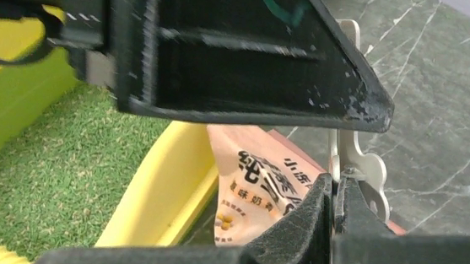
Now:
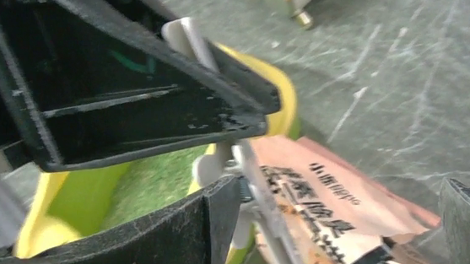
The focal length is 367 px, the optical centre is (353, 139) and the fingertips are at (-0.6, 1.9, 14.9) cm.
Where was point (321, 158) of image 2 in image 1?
[293, 155]
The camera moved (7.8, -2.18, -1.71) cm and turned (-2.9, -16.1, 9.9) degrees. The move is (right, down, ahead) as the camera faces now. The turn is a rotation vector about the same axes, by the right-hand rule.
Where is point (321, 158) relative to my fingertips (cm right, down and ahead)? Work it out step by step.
Match in image 1: (293, 155)
Lens distortion: small
With the camera's turn undone = (293, 155) rotated by (2.9, 16.1, -9.9) degrees = (398, 137)
Disparity in x = 398 - 321 = 77 px
Pixels from centre = 398 - 353 = 45 px
Depth = (focal length * move right - pixels from centre * move ahead) / disparity = (367 * 7.8 - 45 * (-1.71)) / 77 = (2862.6 - (-76.95)) / 77 = 2939.55 / 77 = 38.2 cm
Right of the camera = (x - centre x) * depth / focal length = (321 - 353) * 38.2 / 367 = -3.3 cm
Down from the camera = (y - centre y) * depth / focal length = (158 - 139) * 38.2 / 367 = 2.0 cm
Offset = (right, down, depth) - fingertips = (-3.3, 2.0, 38.2) - (-0.6, 1.9, 14.9) = (-2.7, 0.1, 23.3) cm
Is that point where the fingertips would close? no
